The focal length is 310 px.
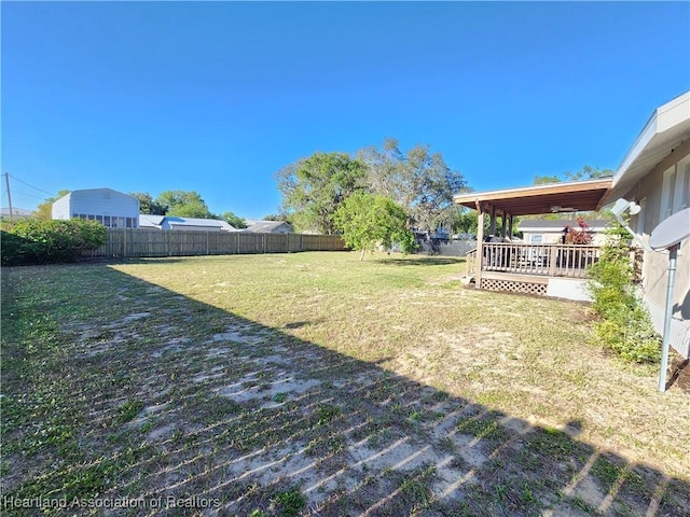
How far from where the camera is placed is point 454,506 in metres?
1.56

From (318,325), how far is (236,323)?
1.31 metres

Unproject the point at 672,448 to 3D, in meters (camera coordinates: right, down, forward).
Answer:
(2.20, 1.28, 2.07)

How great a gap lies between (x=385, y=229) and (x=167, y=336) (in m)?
12.1

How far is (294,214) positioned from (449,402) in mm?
29494

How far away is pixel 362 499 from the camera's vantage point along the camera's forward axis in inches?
63.2

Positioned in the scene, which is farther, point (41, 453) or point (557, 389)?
point (557, 389)

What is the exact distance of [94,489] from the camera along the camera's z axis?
161cm

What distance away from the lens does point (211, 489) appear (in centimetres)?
164

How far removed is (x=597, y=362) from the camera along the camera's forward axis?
356cm

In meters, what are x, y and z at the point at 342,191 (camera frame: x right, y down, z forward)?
(-0.25, -6.31, 28.75)

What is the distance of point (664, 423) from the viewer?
7.73 ft

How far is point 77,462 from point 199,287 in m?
6.65

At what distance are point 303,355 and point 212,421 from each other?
1.42m

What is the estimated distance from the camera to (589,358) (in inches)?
146

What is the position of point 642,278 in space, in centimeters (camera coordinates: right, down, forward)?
(621, 42, 641)

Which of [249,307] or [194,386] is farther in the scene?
[249,307]

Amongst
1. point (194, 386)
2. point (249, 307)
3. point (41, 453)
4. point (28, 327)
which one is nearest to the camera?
point (41, 453)

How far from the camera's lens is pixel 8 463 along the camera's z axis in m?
1.78

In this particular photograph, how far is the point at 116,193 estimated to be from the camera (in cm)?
2280

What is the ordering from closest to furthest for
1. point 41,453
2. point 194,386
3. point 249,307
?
point 41,453 < point 194,386 < point 249,307

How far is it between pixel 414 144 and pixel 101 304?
1055 inches

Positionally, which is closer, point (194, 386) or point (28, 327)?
point (194, 386)
